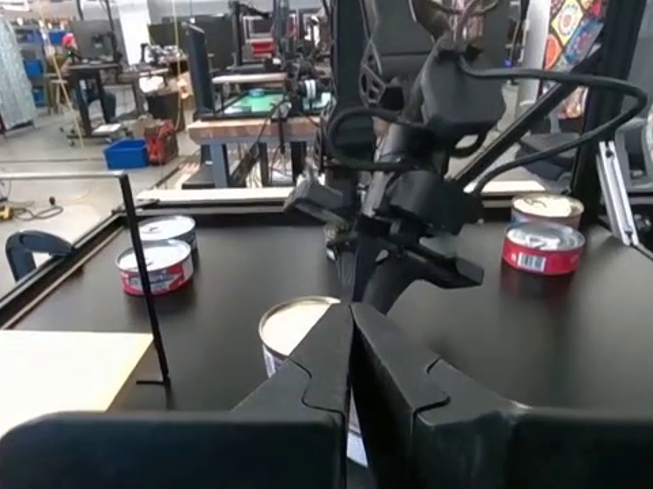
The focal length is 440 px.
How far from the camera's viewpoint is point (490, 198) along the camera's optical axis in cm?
70.4

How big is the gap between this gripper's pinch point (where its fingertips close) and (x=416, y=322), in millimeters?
338

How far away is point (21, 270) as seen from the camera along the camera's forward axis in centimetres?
58.1

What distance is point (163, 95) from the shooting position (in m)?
4.350

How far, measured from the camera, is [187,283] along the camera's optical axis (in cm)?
52.2

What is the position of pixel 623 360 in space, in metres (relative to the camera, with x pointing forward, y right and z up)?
(0.373, 0.249, -0.098)

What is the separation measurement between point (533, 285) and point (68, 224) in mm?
3254

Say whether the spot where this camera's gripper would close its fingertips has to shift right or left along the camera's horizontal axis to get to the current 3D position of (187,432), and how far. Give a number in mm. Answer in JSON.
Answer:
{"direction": "left", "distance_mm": 18}

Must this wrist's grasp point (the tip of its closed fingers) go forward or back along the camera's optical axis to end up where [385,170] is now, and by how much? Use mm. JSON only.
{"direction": "forward", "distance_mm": 258}

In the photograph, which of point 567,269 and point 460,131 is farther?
point 567,269

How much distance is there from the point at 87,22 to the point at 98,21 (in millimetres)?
100

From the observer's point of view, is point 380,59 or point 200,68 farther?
point 200,68

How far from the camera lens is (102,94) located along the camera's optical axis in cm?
421.6

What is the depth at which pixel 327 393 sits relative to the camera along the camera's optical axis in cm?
6.3

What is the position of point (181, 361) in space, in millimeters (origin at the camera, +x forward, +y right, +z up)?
(390, -130, -105)

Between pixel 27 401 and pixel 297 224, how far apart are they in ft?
1.439

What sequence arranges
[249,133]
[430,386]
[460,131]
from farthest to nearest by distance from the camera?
[249,133]
[460,131]
[430,386]

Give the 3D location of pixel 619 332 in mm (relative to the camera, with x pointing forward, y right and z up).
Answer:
(410, 270, -81)

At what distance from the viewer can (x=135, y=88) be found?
4.350 meters

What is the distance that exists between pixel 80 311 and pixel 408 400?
1.646 ft

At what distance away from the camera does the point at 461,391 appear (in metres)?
0.064

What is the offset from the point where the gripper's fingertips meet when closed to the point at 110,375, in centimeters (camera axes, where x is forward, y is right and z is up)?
(20.2, -16.3, -7.5)

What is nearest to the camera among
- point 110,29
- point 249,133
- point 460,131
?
point 460,131

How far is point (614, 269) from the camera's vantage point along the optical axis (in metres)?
0.518

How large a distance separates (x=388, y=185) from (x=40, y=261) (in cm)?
49.8

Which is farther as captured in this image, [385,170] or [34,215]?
[34,215]

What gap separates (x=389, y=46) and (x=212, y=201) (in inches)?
17.59
